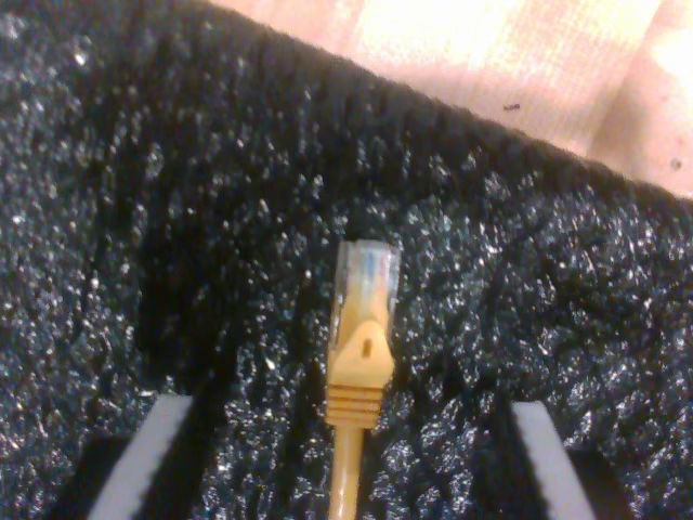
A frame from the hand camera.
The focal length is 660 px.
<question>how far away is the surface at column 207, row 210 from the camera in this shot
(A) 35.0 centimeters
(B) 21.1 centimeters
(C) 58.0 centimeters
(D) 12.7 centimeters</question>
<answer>(D)</answer>
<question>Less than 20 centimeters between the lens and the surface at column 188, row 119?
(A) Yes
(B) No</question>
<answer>(A)</answer>
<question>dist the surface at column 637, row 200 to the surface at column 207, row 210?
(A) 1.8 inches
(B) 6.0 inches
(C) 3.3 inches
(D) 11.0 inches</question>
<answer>(C)</answer>
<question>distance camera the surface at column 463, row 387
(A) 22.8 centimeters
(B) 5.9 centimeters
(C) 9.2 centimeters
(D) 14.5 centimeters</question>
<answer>(D)</answer>
